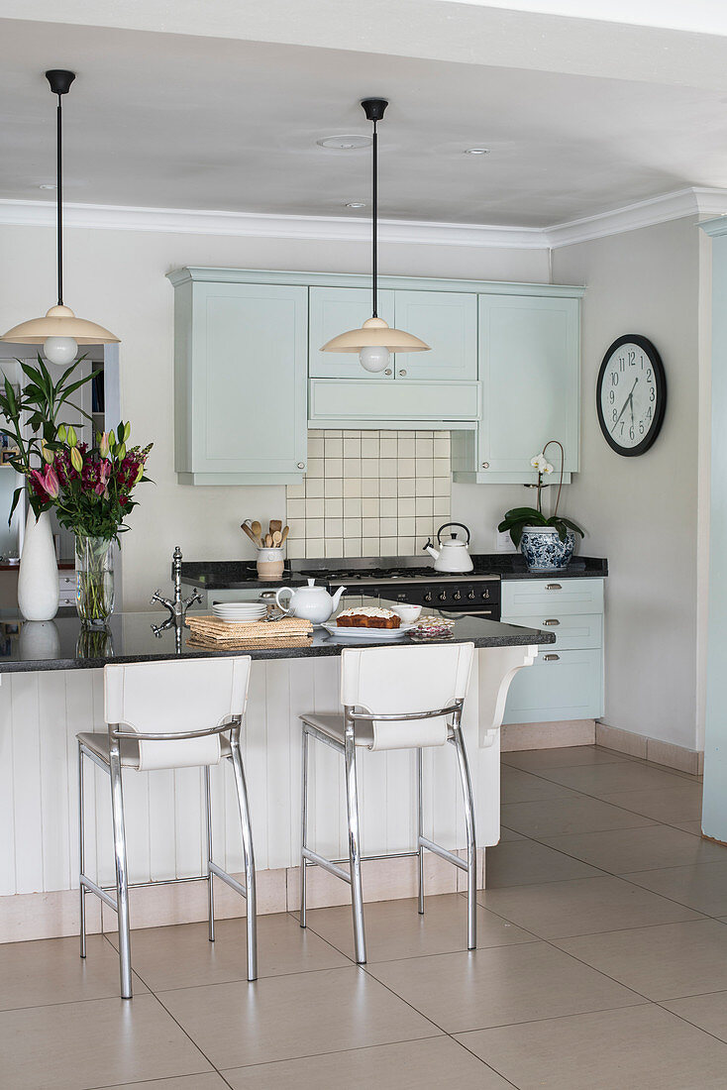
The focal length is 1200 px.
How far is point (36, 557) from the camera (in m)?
3.961
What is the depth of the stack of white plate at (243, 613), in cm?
375.6
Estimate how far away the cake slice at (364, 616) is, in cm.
376.0
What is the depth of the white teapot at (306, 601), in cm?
388.3
